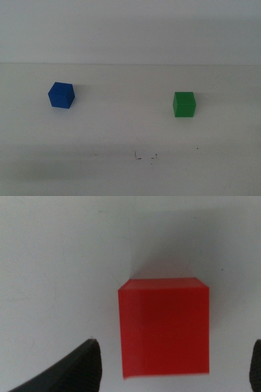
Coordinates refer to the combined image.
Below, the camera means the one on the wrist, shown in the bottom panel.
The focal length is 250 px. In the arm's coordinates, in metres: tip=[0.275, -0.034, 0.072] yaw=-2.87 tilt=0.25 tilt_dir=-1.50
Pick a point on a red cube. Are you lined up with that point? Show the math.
Red cube: at (165, 326)
Spot straight below the gripper: (171, 351)
Error right in the image ≈ -0.004 m
Error up in the image ≈ 0.015 m
Image right, in the arm's axes = (cos(yaw), sin(yaw)) = (cos(-2.87), sin(-2.87)) = (-0.963, -0.268)
Image up, in the arm's axes = (-sin(yaw), cos(yaw)) = (0.268, -0.963)
Move = error right × image right + error up × image up = -0.004 × (-0.963, -0.268) + 0.015 × (0.268, -0.963) = (0.008, -0.013) m
Goal = tip + move = (0.275, -0.034) + (0.008, -0.013) = (0.283, -0.047) m
Length of the move = √(0.008² + (-0.013)²) = 0.015 m
Lined up (within 0.02 m)? 0.015 < 0.02, so yes
